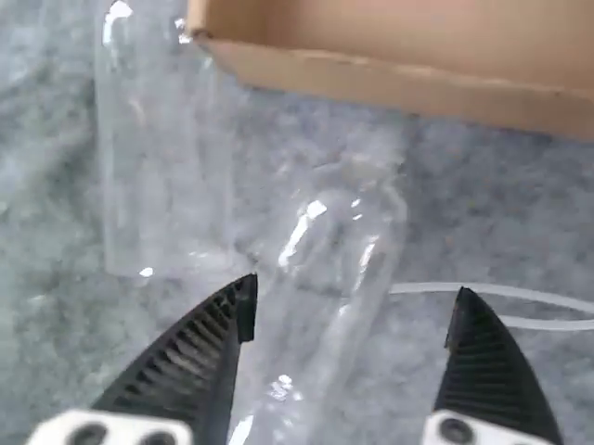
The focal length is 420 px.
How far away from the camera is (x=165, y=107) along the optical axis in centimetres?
16.4

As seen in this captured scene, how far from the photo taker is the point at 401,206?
0.514 ft

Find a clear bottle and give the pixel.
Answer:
(344, 232)

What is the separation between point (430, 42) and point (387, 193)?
0.06m

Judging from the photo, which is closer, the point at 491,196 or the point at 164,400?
the point at 164,400

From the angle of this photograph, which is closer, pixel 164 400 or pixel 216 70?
pixel 164 400

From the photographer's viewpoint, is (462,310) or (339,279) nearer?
(462,310)

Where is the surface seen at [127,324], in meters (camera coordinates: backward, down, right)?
(-0.174, 0.042, -0.074)

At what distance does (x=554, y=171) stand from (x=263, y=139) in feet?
0.35

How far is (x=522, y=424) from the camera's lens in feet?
0.26

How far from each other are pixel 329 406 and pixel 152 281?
8.7 cm

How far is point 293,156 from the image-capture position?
0.16 m

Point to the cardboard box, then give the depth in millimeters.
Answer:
(389, 55), 161 millimeters

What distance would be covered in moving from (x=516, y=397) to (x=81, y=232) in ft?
0.54

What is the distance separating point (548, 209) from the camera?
5.90 inches

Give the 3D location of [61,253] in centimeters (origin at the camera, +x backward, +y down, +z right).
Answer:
(-17.5, 1.3, -10.1)

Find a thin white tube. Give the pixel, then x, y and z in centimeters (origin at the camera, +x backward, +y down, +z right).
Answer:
(520,296), at (-15.3, 2.7, 7.8)

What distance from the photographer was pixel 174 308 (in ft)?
0.56

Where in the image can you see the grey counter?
(56, 306)

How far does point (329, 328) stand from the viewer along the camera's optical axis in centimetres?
16.4

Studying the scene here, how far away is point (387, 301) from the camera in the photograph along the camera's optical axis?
0.16 metres
